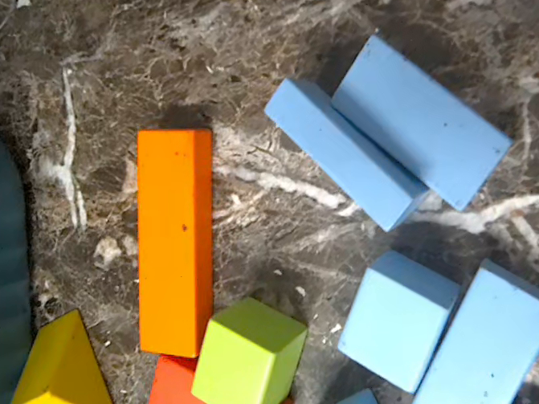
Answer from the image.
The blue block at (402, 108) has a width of 29 mm.
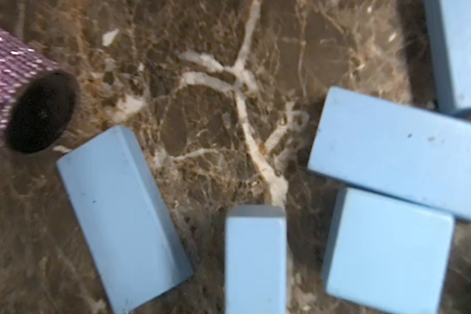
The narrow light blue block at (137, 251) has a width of 31 mm.
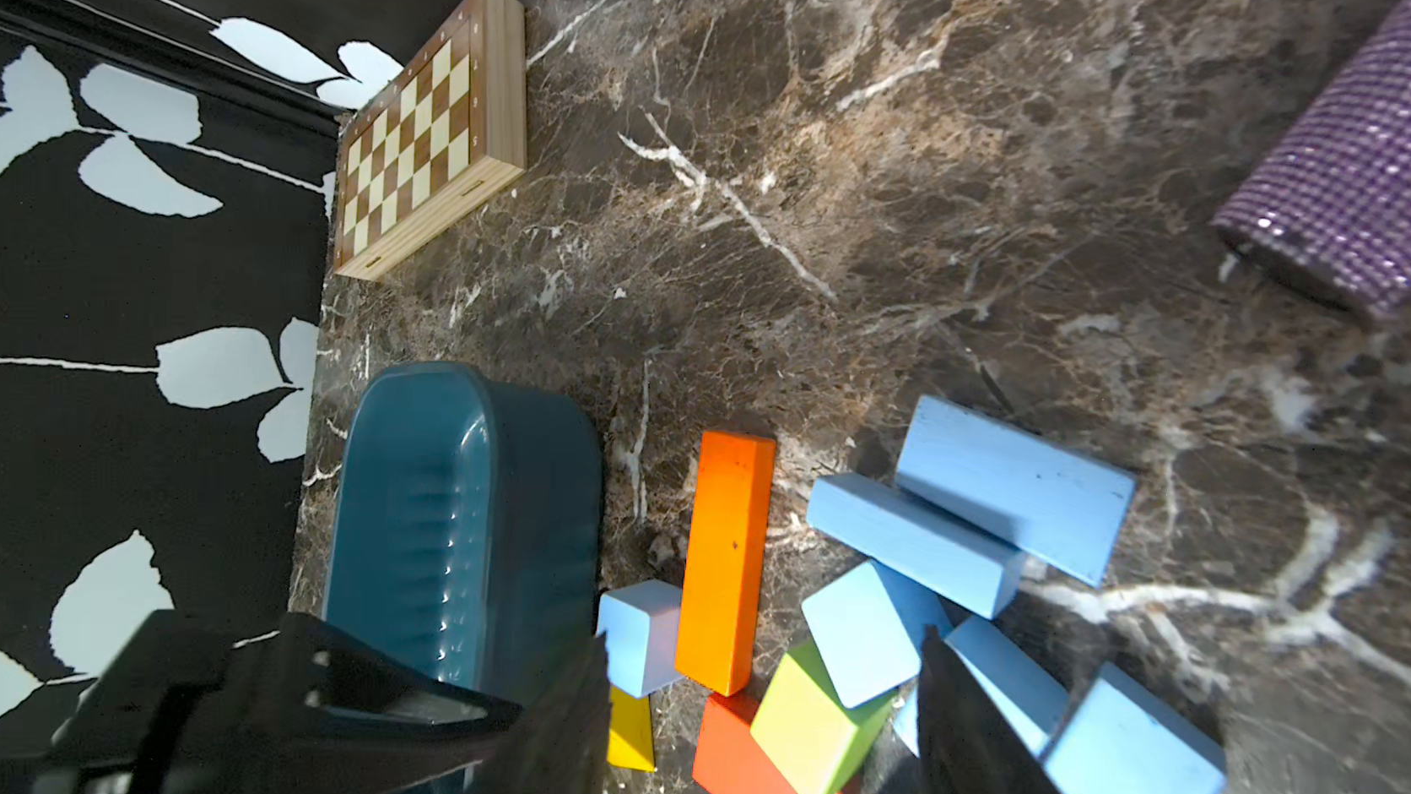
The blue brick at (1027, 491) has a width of 29 mm.
